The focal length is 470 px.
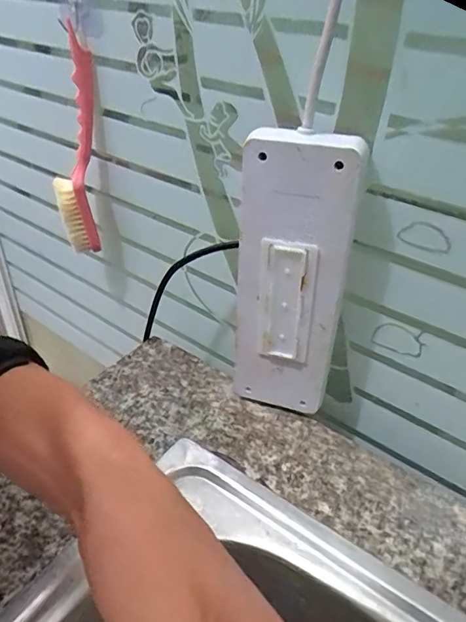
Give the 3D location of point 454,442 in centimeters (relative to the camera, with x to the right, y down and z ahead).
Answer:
(17.3, 10.3, 36.7)

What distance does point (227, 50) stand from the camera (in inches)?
13.10

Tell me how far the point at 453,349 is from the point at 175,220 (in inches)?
10.32

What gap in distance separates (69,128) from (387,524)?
1.502 ft

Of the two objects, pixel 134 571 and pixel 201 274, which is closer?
pixel 134 571

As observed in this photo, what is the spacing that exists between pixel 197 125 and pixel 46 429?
0.874ft

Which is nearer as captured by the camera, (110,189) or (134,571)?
(134,571)

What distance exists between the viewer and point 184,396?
41.4 cm

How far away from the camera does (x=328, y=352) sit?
1.197 ft

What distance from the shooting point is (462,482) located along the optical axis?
14.73 inches

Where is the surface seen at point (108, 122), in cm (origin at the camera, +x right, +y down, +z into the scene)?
(-11.7, -17.7, 44.2)

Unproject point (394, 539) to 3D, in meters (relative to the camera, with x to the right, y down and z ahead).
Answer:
(0.110, 0.155, 0.318)

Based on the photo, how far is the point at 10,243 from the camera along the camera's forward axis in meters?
0.68

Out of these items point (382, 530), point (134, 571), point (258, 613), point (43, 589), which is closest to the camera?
point (134, 571)

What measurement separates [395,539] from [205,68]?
0.36 metres

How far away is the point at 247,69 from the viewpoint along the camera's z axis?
33.2cm

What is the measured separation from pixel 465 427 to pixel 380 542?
10.9cm

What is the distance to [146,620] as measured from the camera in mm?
158

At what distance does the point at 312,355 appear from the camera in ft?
1.19

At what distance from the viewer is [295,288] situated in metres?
0.34

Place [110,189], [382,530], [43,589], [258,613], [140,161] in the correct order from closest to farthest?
[258,613]
[43,589]
[382,530]
[140,161]
[110,189]

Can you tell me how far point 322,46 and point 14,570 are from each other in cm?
36.5
